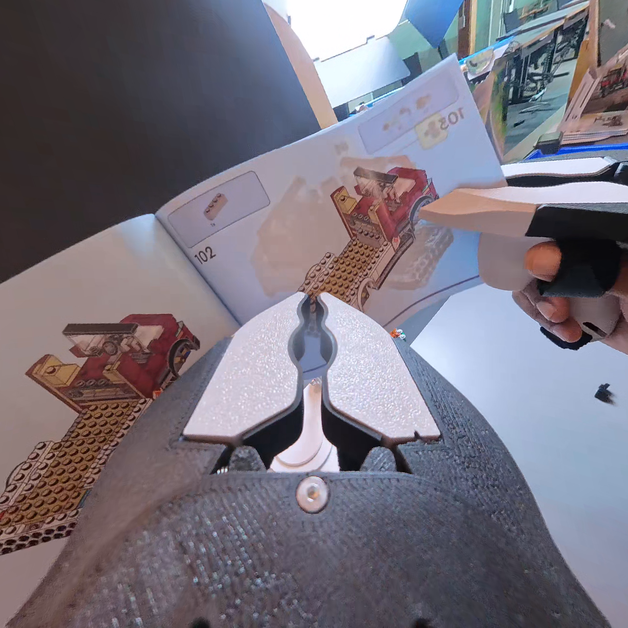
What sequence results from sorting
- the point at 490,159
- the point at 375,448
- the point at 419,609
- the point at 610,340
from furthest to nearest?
the point at 610,340, the point at 490,159, the point at 375,448, the point at 419,609

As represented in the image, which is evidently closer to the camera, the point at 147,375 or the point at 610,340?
the point at 147,375

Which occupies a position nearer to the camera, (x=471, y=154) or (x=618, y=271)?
(x=618, y=271)

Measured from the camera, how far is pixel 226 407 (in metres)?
0.070

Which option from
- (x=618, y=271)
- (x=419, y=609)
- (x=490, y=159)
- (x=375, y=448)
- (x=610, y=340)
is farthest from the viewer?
(x=610, y=340)

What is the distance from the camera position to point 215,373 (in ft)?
0.264

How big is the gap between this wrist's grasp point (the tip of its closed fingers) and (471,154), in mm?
121

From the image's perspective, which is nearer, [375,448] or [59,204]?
[375,448]

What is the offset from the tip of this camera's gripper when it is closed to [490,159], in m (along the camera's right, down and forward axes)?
(0.099, -0.077, 0.004)

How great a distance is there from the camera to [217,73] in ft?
0.520

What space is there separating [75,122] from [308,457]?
318mm

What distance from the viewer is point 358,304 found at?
0.566ft

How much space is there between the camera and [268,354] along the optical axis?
0.088 meters

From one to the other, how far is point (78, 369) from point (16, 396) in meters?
0.023

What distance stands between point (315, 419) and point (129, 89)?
324mm

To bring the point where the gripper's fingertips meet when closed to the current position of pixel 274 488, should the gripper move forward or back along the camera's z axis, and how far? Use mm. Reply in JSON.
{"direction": "back", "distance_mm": 94}

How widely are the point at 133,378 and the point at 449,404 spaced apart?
0.479ft

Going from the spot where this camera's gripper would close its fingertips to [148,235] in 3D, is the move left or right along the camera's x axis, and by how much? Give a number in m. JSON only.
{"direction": "left", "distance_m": 0.085}

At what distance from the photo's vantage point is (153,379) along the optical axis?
141mm

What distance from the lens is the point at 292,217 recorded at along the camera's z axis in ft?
0.521

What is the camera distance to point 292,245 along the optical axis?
16.1 cm

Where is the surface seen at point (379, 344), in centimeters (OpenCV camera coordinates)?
(2.3, 1.1, 9.3)

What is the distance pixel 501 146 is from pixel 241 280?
501 mm

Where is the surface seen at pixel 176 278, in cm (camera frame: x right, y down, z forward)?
(-7.5, -1.9, 14.5)

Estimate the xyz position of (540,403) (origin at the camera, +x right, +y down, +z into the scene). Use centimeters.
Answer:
(23.3, 9.2, 27.1)

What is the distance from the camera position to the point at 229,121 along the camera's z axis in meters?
0.163

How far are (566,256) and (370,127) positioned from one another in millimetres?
124
